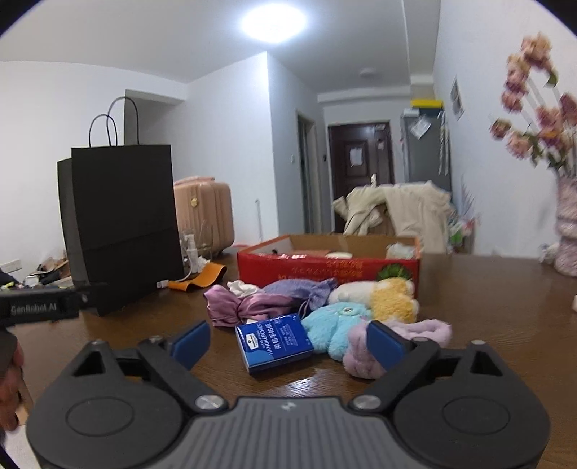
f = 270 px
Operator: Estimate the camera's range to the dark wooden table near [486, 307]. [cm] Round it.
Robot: 35 cm.
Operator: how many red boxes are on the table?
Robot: there's one red box.
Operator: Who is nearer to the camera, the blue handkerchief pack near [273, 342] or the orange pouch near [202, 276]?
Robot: The blue handkerchief pack.
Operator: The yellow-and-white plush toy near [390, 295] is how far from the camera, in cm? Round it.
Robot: 32 cm.
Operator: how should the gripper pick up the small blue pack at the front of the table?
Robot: grip it gently by its opposite sides so the soft pack doesn't get crushed, then lift it straight up.
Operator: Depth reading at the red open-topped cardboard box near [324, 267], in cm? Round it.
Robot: 43 cm.
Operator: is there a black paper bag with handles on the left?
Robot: yes, a tall black bag with loop handles is standing on the left.
